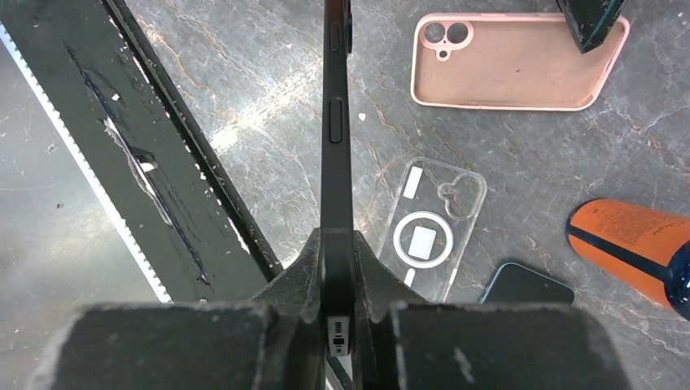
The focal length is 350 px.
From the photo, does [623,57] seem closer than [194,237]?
Yes

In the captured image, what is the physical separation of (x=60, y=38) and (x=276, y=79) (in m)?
0.248

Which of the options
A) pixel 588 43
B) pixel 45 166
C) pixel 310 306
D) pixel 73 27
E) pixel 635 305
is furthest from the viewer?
pixel 45 166

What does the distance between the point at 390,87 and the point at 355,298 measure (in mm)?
280

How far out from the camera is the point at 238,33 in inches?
13.57

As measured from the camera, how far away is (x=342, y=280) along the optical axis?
0.307 ft

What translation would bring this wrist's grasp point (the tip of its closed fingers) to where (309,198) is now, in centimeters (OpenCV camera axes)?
(-3.2, -1.5, 20.4)

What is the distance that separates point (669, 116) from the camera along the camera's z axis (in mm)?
291

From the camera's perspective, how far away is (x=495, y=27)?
0.992 ft

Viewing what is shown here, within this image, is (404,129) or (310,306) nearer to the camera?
(310,306)

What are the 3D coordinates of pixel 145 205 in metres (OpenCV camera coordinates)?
(-0.218, 0.010, 0.384)

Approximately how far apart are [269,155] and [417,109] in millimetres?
151

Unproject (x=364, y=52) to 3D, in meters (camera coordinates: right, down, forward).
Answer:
(0.020, -0.134, 0.326)

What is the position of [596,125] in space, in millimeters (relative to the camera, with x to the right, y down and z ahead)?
(219, -61, 301)

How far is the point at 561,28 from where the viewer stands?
0.294 m

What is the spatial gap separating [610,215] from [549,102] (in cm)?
10.7

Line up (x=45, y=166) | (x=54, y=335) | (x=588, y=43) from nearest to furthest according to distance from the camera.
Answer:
1. (x=588, y=43)
2. (x=45, y=166)
3. (x=54, y=335)

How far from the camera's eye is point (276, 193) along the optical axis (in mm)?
359

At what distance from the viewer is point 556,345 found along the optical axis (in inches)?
1.26

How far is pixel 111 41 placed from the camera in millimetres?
368

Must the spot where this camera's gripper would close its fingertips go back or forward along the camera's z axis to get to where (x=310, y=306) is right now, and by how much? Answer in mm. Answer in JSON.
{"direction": "back", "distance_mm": 76}

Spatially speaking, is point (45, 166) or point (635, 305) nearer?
point (635, 305)

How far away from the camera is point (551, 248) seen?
0.320 meters

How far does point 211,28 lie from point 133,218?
8.79 inches

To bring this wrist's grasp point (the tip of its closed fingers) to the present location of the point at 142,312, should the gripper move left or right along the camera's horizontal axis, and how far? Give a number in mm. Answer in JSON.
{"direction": "left", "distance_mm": 18}

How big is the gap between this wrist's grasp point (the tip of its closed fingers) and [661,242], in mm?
196

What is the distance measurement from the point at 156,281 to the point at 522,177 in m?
0.398
